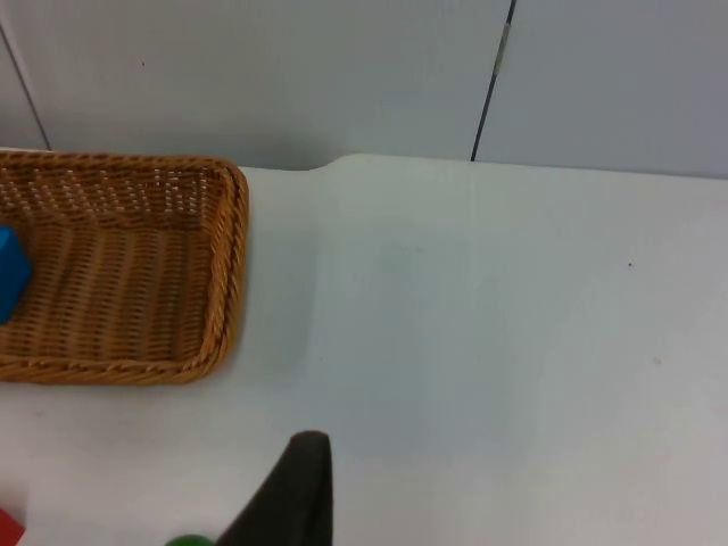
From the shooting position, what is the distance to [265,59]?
0.565 metres

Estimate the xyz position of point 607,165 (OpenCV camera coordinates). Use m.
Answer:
(0.225, -0.117, 0.639)

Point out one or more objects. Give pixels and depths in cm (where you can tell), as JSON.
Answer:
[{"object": "basket", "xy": [222, 274], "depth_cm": 47.9}, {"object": "green ball", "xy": [188, 539]}]

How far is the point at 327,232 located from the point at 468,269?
12.2 centimetres

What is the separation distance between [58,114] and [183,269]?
0.214 m

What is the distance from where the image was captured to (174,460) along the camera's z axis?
46.4cm

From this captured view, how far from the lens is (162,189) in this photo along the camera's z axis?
0.548 m

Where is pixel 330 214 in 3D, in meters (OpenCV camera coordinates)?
(-0.028, -0.068, 0.599)

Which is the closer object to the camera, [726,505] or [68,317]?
[726,505]

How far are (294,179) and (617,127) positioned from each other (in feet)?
0.928

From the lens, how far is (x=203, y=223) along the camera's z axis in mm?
564

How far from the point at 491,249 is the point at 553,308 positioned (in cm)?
7.3

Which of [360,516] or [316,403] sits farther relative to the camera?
[316,403]

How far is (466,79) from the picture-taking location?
22.20 inches

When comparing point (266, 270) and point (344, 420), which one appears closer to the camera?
point (344, 420)

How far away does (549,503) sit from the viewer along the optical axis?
46.0cm

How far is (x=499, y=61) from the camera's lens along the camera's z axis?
0.546m

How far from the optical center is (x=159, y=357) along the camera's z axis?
494mm
